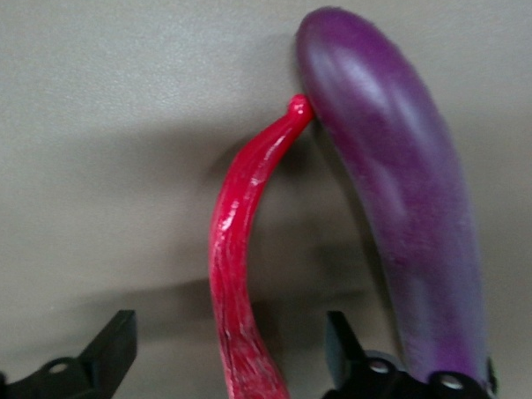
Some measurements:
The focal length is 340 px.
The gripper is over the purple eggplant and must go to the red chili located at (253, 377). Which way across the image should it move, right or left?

left

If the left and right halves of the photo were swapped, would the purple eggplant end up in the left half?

yes

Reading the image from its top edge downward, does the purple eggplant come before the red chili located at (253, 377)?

yes

